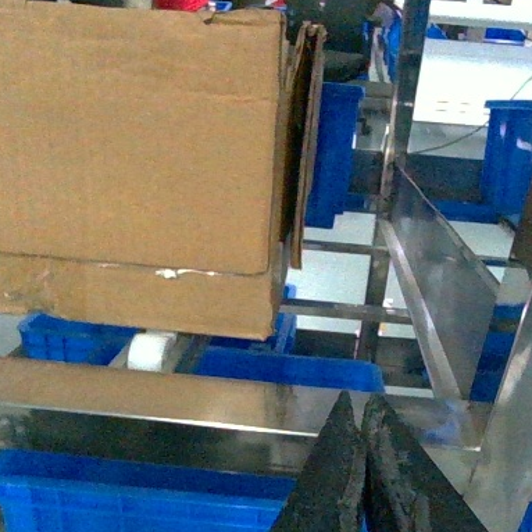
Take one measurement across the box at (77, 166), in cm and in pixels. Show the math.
Physical span ≈ 18.9 cm
Edges: (66, 316), (89, 8)
Span in pixels = sqrt((89 - 66)^2 + (316 - 8)^2) = 309 px
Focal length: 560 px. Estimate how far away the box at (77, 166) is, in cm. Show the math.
Depth = focal length * physical span / span in pixels = 560 * 18.9 / 309 = 34.3 cm
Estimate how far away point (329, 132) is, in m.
0.731
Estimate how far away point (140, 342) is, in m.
0.354
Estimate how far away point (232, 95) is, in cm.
31.1
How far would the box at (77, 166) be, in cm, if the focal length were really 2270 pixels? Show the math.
Depth = focal length * physical span / span in pixels = 2270 * 18.9 / 309 = 138.8 cm
